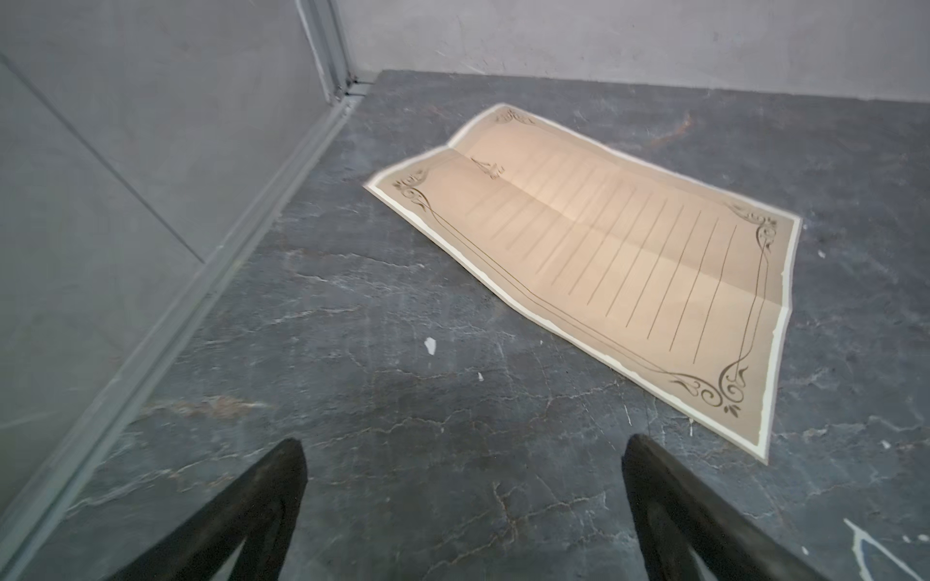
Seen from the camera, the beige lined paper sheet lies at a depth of 21 cm.
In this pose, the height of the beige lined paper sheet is 3 cm.
